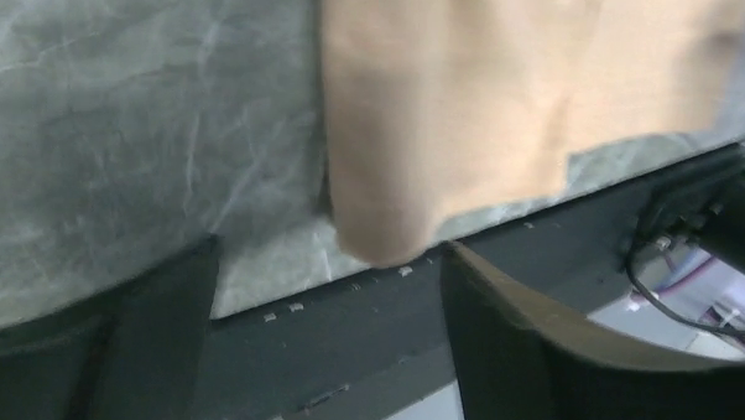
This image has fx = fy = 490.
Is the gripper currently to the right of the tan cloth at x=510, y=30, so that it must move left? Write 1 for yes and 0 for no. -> 0
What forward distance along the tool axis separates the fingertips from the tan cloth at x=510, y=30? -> Something like 6.8 centimetres.
